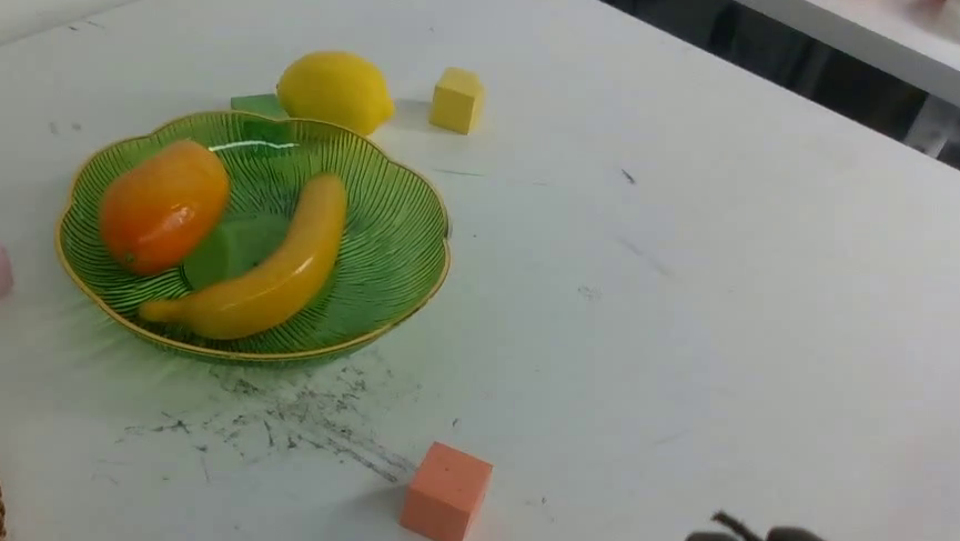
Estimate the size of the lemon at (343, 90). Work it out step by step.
Actual span ≈ 8.8 cm
Edge pixels: (283, 74), (393, 103)
Span in the image = √((393 - 283)² + (103 - 74)²) = 114 px
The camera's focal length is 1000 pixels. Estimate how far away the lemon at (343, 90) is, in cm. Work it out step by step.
Distance from the camera = focal length · actual span / span in the image = 1000 · 8.8 / 114 = 77.2 cm
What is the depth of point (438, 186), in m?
0.780
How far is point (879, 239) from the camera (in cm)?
78.8
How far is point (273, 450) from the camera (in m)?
0.578
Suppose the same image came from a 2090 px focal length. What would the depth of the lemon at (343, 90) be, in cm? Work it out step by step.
Distance from the camera = focal length · actual span / span in the image = 2090 · 8.8 / 114 = 161.3 cm
